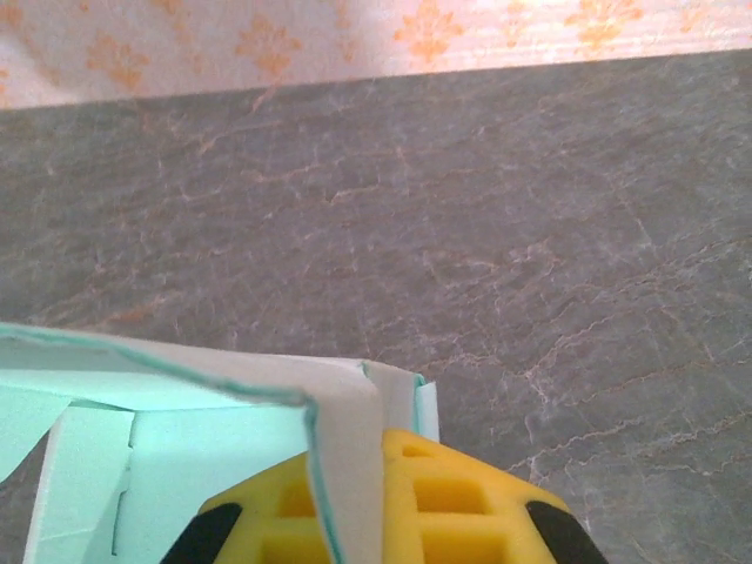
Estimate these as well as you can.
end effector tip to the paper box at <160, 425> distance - 16 cm
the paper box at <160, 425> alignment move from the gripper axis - left by 10 cm, then down by 8 cm
